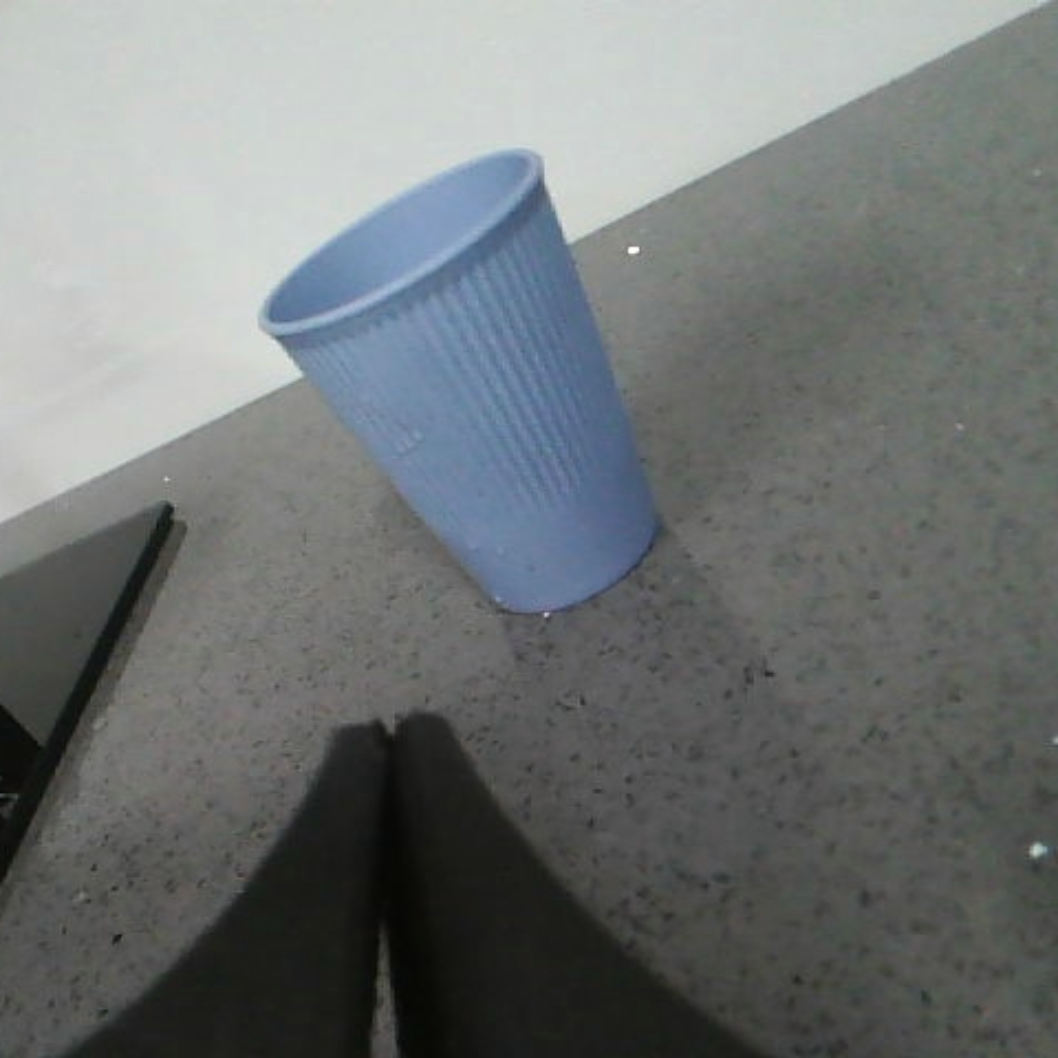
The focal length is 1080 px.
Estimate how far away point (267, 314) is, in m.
0.281
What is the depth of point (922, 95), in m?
0.461
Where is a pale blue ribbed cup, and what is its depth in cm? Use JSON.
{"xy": [441, 329], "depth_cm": 24.5}
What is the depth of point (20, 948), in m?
0.300
